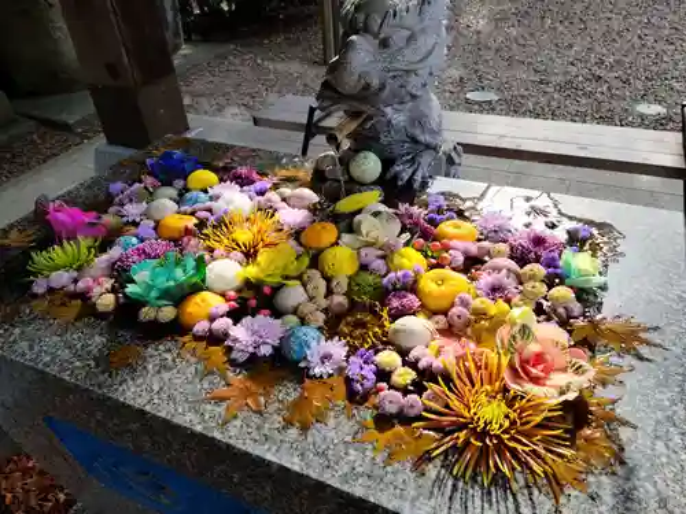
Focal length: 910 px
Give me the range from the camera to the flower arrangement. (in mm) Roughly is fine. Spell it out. one thousand fifty-eight millimetres
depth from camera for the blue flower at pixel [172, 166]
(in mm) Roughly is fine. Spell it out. one thousand three hundred thirty-nine millimetres
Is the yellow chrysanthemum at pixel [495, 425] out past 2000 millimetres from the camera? no
